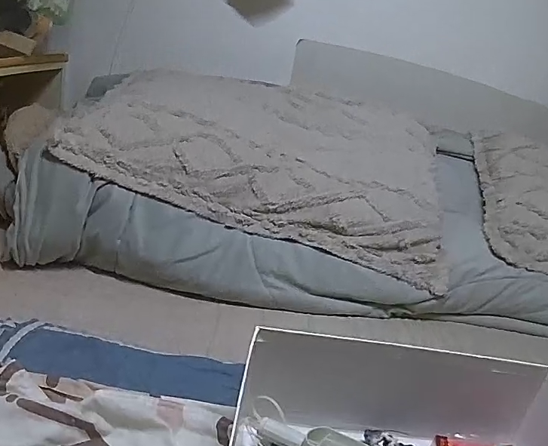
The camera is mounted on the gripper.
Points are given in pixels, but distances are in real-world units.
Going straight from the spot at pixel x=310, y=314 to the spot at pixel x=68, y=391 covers 40.1 cm.
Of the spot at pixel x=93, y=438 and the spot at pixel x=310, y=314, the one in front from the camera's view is the spot at pixel x=93, y=438.
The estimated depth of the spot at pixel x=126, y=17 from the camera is 102.4 cm.
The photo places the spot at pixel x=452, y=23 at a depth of 100.8 cm.
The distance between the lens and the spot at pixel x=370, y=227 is 74.3 cm.
